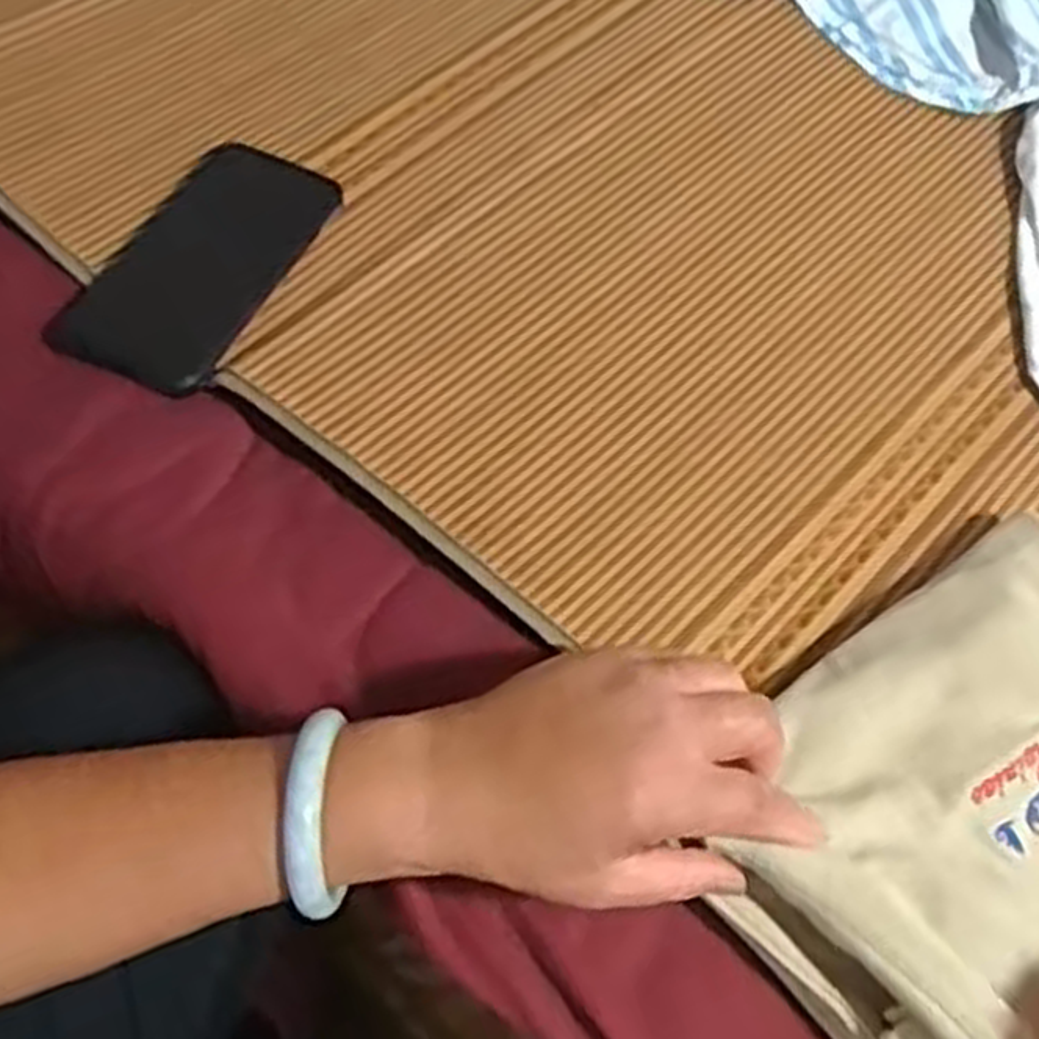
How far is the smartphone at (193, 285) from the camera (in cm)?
64.3
